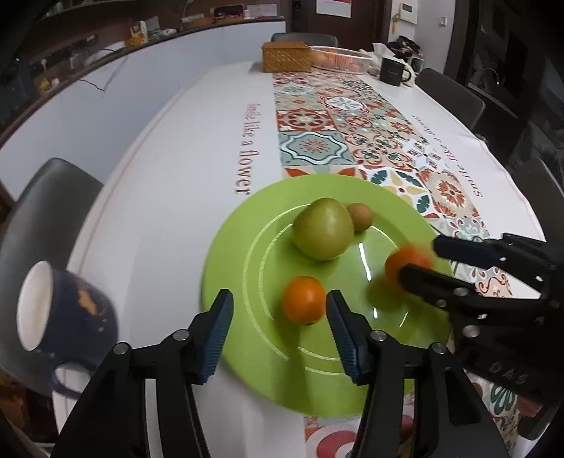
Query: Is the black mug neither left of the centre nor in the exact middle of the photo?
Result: yes
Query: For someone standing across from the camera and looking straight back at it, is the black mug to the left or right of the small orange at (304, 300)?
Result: left
